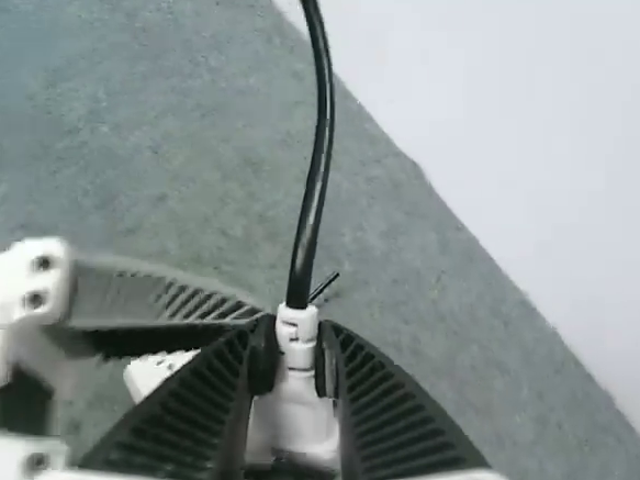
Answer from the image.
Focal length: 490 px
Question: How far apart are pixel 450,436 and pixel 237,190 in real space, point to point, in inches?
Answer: Around 16.4 in

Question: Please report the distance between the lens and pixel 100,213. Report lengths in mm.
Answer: Around 418 mm

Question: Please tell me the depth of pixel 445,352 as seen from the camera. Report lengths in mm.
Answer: Around 451 mm

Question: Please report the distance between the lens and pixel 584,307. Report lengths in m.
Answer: Around 0.480 m

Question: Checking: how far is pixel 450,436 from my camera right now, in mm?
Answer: Around 84 mm

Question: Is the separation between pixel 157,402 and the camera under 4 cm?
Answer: Nope

